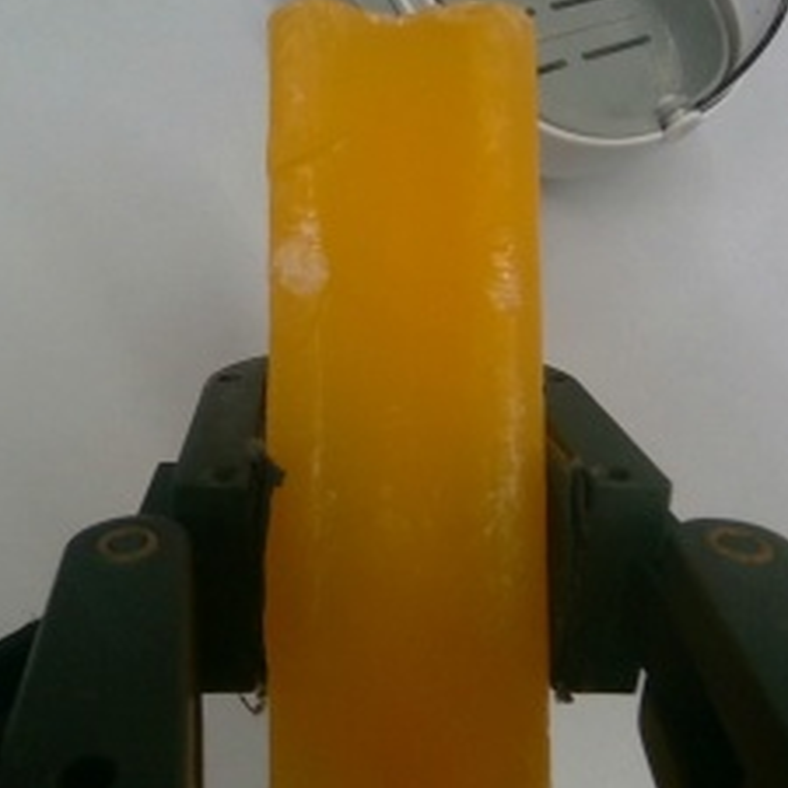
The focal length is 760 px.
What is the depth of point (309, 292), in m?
0.081
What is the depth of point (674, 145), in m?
0.229
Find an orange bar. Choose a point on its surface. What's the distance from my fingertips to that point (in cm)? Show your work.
Where the fingertips would meet: at (381, 422), depth ~ 11.2 cm
Orange bar: at (408, 618), depth ~ 7.8 cm
Forward = object depth - fingertip depth = 7.8 - 11.2 = -3.4 cm
Right of the fingertips ~ 0.0 cm
Down from the fingertips ~ 1.8 cm
Distance = sqrt(forward**2 + right**2 + down**2) = sqrt((-3.4)**2 + 0.0**2 + 1.8**2) = 3.8 cm
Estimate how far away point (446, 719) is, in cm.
7.8
